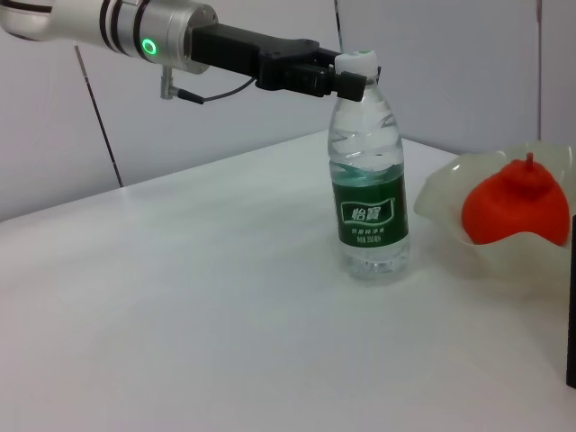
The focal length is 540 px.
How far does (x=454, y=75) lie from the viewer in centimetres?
69.0

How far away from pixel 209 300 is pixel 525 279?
0.27 metres

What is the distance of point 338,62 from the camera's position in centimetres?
40.4

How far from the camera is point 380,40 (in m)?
0.81

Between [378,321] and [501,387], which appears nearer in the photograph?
[501,387]

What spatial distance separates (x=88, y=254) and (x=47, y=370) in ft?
0.71

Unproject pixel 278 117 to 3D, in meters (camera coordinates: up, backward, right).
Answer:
(0.169, -0.918, -0.026)

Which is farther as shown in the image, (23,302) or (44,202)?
(44,202)

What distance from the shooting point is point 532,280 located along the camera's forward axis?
1.422ft

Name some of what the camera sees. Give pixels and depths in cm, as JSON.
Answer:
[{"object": "bottle", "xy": [369, 199], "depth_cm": 43.2}]

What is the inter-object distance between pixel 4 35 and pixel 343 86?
1.873ft

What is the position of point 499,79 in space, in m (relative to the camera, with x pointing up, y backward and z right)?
(0.157, -0.625, 0.233)

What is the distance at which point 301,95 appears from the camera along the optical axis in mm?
919

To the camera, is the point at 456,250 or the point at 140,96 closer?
the point at 456,250

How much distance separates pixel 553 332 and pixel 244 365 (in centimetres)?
21.6

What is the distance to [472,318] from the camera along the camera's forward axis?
40.3 cm

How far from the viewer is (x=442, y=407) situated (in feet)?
1.08

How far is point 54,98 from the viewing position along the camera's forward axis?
2.620ft
